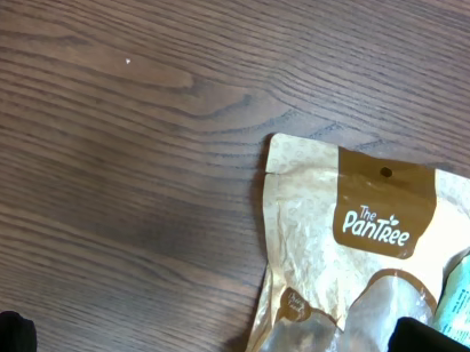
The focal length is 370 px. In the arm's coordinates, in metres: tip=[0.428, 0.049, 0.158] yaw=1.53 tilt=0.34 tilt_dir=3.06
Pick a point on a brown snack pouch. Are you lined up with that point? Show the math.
Brown snack pouch: at (374, 220)
Where the gripper would land: (203, 224)
Gap right in the image ≈ 0.106 m
Gap up in the image ≈ 0.008 m
Image right, in the arm's axes = (cos(yaw), sin(yaw)) = (cos(1.53), sin(1.53)) = (0.041, 0.999)
Image up, in the arm's axes = (-sin(yaw), cos(yaw)) = (-0.999, 0.041)
Move = gap right × image right + gap up × image up = 0.106 × (0.041, 0.999) + 0.008 × (-0.999, 0.041) = (-0.004, 0.106) m
Goal = tip + move = (0.428, 0.049) + (-0.004, 0.106) = (0.424, 0.155) m
Length of the move = √((-0.004)² + 0.106²) = 0.106 m
Lined up (within 0.02 m)? 0.106 ≥ 0.02, so no
